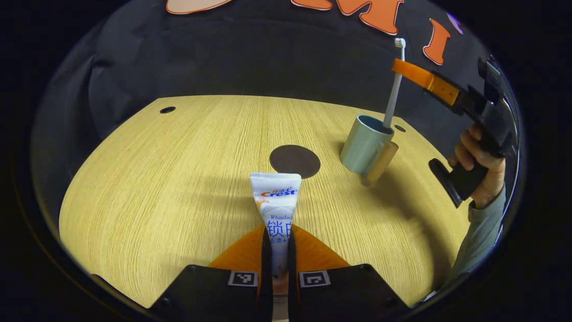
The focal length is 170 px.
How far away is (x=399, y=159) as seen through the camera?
34.2cm

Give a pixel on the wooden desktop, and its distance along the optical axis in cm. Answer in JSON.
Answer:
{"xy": [170, 174], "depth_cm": 22.0}

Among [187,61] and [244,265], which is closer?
[244,265]

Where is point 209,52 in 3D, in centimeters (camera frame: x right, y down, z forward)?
(-23.2, -38.0, 36.3)

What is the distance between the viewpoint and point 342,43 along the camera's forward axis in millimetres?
369

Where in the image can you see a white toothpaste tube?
(276, 194)

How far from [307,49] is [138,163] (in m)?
0.56

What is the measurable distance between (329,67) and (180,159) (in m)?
0.52

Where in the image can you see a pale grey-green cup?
[364,145]

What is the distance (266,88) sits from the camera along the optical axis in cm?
51.3

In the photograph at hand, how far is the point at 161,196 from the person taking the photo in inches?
7.32

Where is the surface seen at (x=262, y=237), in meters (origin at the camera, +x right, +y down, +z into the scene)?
(-0.017, 0.064, 0.108)

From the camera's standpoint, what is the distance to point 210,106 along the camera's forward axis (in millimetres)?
427

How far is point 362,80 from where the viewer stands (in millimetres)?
487

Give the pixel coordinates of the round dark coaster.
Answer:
(295,161)

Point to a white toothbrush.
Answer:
[392,99]

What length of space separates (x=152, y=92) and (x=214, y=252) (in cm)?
67.0

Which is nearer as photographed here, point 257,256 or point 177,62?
point 257,256

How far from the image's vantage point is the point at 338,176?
0.27m

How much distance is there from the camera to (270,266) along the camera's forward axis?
7.7cm

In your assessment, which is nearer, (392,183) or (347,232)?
(347,232)

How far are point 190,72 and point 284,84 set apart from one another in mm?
332
